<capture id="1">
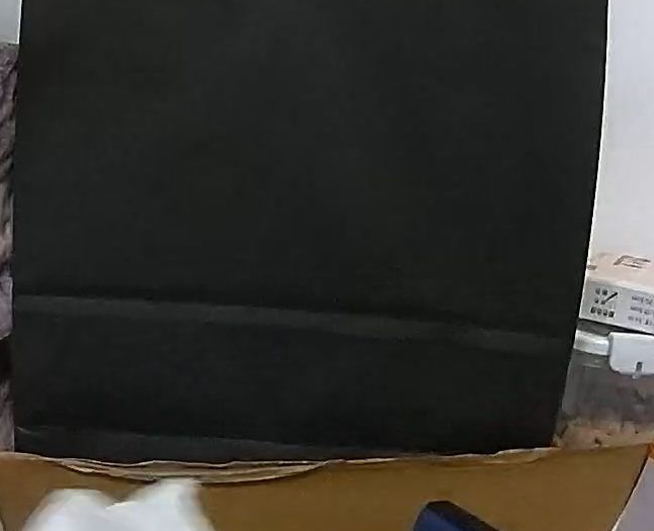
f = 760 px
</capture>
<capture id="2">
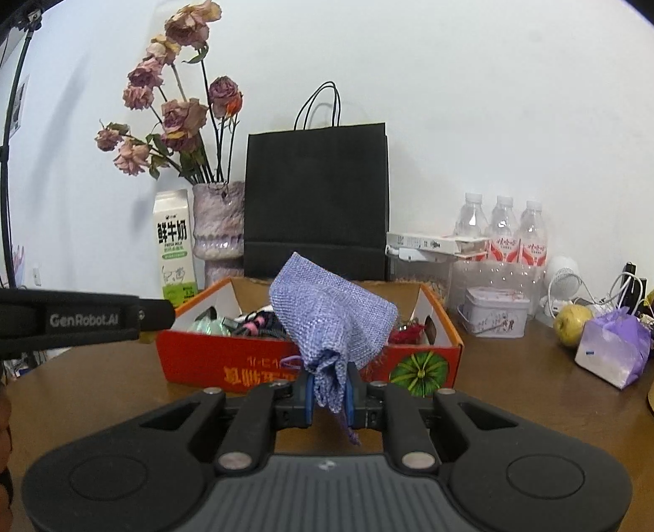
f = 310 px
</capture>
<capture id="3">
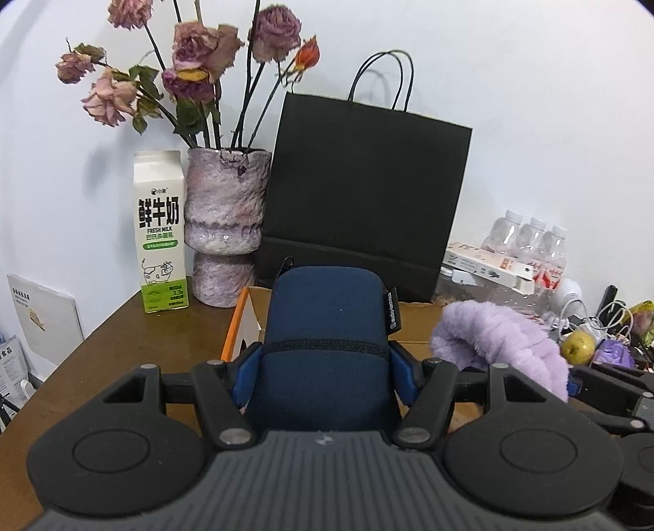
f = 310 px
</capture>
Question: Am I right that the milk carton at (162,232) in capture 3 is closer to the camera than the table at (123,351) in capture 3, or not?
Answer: No.

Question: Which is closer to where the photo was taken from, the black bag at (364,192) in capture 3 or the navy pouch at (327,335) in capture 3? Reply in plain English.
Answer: The navy pouch, it seems.

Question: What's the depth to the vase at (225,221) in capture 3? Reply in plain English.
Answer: 15.4 inches, roughly.

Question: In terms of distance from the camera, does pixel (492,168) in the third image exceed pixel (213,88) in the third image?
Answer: Yes.

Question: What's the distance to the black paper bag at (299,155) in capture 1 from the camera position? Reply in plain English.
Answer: Looks like 12.3 inches.

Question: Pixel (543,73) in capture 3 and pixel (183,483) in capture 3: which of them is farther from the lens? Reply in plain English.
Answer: Looks like pixel (543,73) in capture 3.

